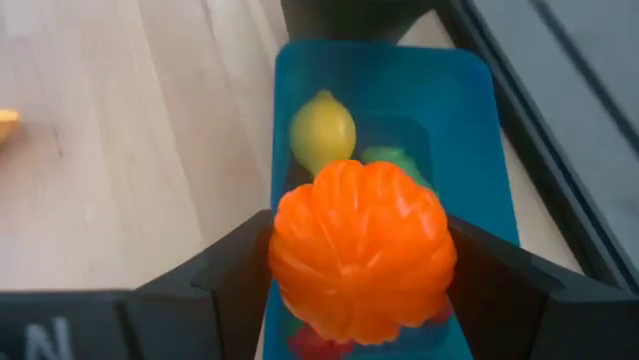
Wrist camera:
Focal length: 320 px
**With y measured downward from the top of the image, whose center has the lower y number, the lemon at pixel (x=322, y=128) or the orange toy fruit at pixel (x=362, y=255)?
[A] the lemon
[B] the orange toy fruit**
A

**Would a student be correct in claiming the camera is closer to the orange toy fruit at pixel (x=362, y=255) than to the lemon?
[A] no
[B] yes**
B

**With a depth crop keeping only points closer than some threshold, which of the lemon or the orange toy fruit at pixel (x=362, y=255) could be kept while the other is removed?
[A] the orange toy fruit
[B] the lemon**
A

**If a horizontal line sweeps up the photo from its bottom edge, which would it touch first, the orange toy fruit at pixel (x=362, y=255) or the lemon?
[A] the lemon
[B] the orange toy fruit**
B

